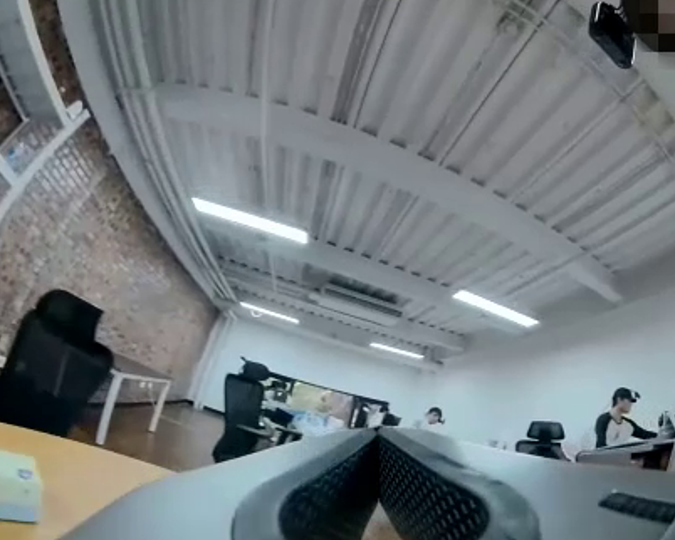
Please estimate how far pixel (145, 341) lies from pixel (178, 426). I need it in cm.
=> 124.2 cm
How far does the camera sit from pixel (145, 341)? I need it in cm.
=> 307.7 cm
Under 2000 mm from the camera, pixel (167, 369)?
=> nope
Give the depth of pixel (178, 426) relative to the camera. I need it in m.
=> 2.871 m
